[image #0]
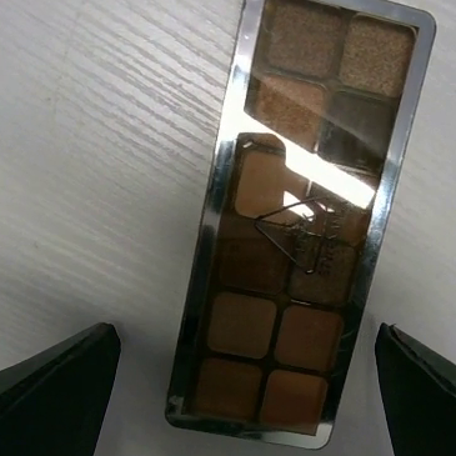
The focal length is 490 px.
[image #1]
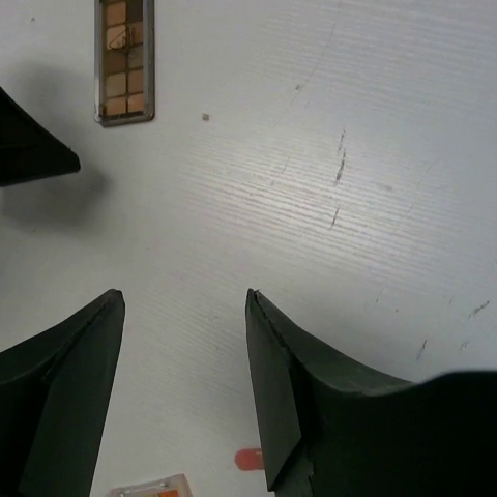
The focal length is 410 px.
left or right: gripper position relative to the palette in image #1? Right.
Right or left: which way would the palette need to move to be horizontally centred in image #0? Left.
